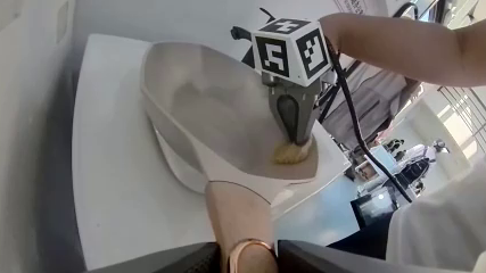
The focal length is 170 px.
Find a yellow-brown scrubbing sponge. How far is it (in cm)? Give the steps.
Pixel: (290, 154)
Endpoints: (273, 157), (309, 149)
Size in the image = √((309 - 273)² + (157 - 149)²) = 37 px
Physical size ≈ 6.4 cm
Distance from the camera = focal length · physical size / size in the image = 170 · 6.4 / 37 = 29.4 cm
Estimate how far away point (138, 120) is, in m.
0.20
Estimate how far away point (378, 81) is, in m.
0.81
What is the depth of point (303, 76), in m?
0.19
